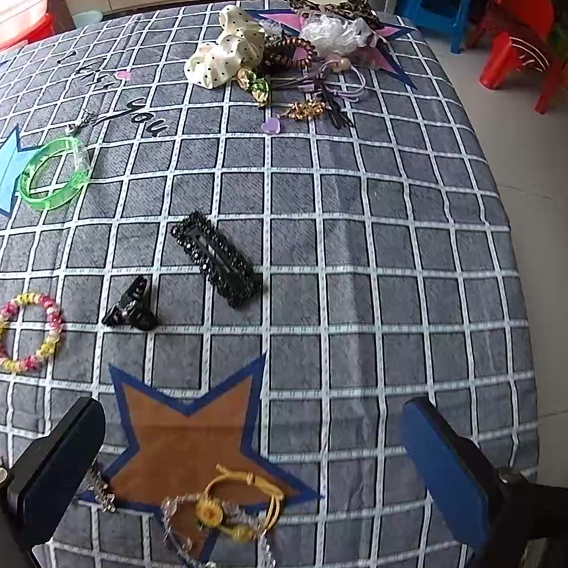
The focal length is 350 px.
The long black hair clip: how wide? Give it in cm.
3.1

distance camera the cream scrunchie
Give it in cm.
26.6

